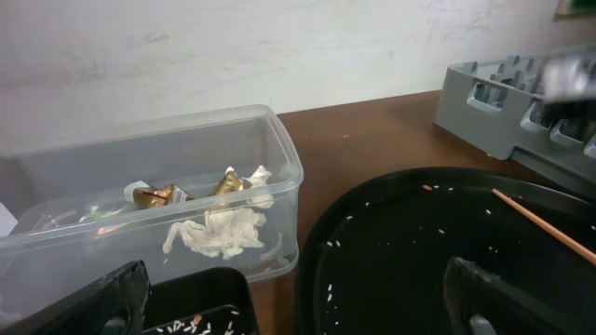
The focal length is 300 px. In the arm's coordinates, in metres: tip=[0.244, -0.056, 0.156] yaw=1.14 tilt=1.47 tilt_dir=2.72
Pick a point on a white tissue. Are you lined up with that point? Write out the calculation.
White tissue: at (228, 233)
Going straight down, the gripper lands: below the picture
Offset right in the picture ≈ -0.068 m
Offset up in the picture ≈ 0.136 m
Picture right, in the arm's axes = (cos(yaw), sin(yaw)) = (cos(1.14), sin(1.14)) = (0.418, 0.909)
Picture up, in the arm's axes = (-sin(yaw), cos(yaw)) = (-0.909, 0.418)
Move = offset right * picture right + offset up * picture up = -0.068 * (0.418, 0.909) + 0.136 * (-0.909, 0.418) = (-0.152, -0.005) m
Goal = tip + move = (0.244, -0.056) + (-0.152, -0.005) = (0.092, -0.061) m
Distance to move = sqrt((-0.152)^2 + (-0.005)^2) = 0.152 m
Lined up (within 0.02 m)? 0.152 >= 0.02, so no
